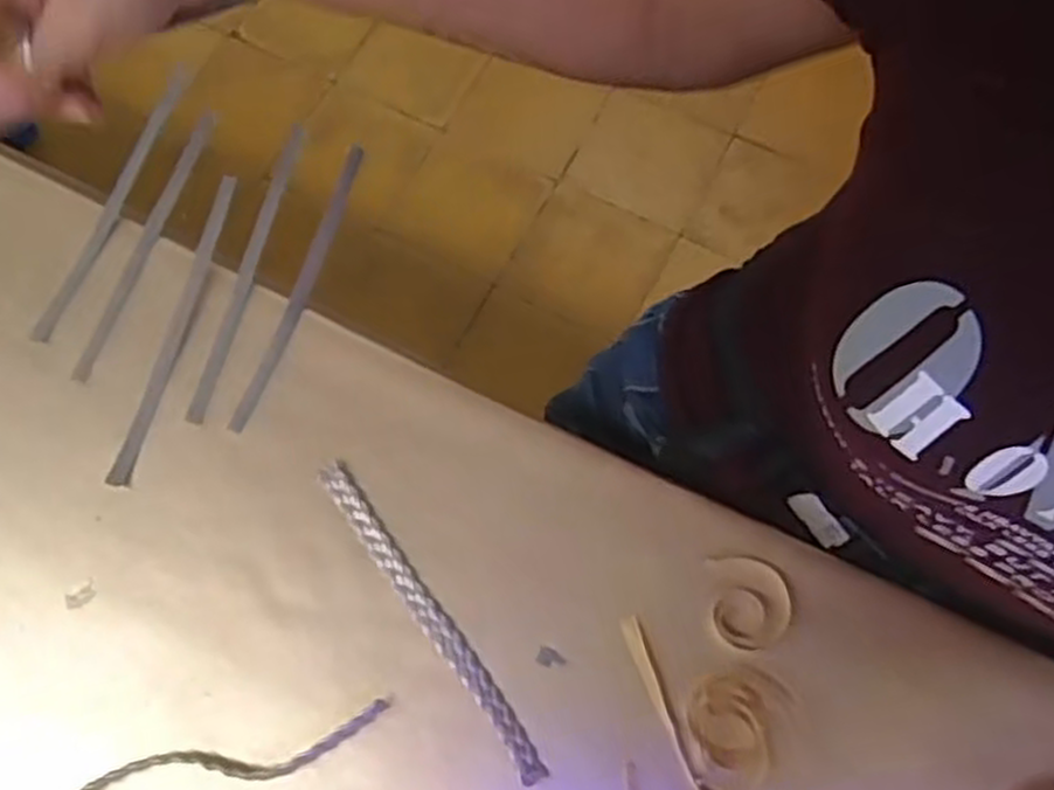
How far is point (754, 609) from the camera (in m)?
0.421
